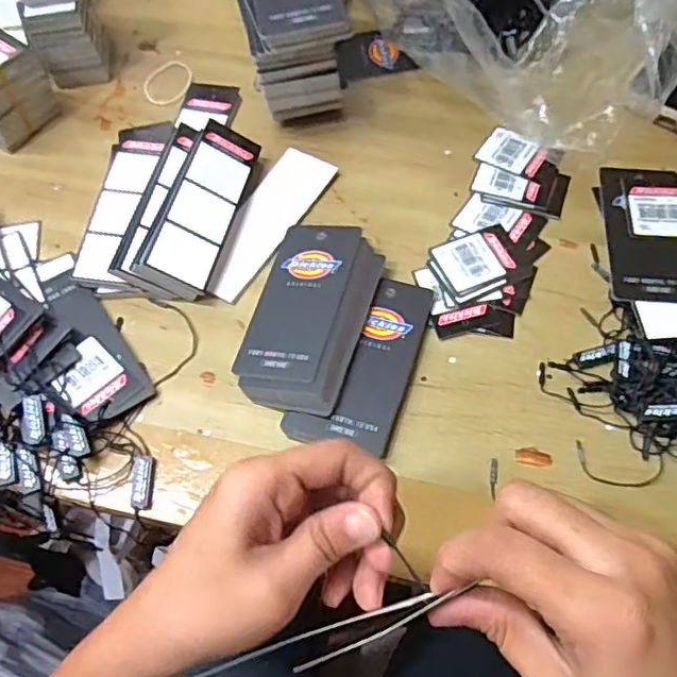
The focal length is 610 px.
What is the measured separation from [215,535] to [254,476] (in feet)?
0.076

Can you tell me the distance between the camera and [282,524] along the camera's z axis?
0.688ft

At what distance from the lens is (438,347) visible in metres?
0.351

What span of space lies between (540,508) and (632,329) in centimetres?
19.5

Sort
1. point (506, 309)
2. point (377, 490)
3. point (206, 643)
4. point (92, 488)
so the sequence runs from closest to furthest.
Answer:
point (206, 643) → point (377, 490) → point (92, 488) → point (506, 309)

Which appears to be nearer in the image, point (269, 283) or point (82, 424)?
point (82, 424)

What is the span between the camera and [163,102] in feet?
1.527

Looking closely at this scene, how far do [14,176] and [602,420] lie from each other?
414mm

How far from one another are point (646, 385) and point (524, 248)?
0.111 metres

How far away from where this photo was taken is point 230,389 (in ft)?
1.123

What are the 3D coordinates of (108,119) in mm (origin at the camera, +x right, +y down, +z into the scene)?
(-166, -156, 462)

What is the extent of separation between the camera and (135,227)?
379mm

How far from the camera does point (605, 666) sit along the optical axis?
6.22 inches

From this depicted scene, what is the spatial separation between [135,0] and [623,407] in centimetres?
48.8

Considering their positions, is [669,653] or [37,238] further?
[37,238]

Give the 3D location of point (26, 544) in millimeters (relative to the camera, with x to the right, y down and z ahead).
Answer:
(-482, 319, 907)

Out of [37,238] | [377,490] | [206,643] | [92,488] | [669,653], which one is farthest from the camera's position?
[37,238]

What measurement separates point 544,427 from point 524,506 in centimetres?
14.2

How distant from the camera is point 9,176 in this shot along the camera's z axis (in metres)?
0.438

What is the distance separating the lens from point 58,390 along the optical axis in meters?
0.336

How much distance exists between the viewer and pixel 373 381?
13.24 inches

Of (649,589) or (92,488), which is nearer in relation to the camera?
(649,589)

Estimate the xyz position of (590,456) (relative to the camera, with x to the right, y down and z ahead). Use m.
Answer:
(0.132, 0.063, 0.315)
